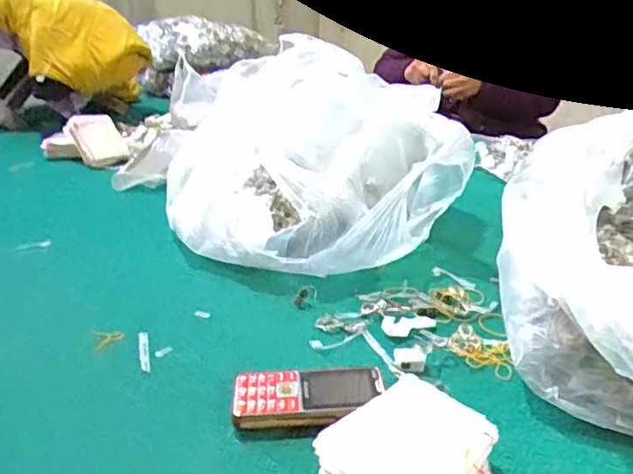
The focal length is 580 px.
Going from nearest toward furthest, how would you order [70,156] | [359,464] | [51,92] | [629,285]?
[359,464] → [629,285] → [70,156] → [51,92]

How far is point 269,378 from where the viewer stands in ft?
1.619

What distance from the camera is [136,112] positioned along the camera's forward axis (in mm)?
1361

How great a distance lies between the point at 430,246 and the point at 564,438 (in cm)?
34.9

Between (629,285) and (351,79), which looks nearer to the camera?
(629,285)

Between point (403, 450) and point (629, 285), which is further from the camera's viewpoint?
point (629, 285)

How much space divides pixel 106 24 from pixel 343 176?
34.67 inches

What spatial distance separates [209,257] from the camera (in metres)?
0.726

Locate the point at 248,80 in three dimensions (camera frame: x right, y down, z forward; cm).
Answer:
(-9.4, -21.9, 81.0)

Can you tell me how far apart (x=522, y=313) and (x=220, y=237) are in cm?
36.9

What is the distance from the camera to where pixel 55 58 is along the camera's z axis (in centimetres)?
123.8

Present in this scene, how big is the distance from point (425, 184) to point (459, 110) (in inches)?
31.13

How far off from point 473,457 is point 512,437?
75mm

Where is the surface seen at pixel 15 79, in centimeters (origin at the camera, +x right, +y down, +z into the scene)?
(-70.9, -37.2, 138.2)

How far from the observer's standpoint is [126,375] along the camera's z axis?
1.741 ft

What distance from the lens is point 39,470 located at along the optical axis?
0.446 meters

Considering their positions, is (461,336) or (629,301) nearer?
(629,301)

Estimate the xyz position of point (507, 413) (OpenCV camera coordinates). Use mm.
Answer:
(158, 146, 477)

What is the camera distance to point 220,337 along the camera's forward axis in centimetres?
58.5

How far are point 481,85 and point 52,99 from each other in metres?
1.020

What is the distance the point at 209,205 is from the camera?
729 millimetres

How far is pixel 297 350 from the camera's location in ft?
1.836

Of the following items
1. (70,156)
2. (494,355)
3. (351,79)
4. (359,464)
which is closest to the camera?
(359,464)
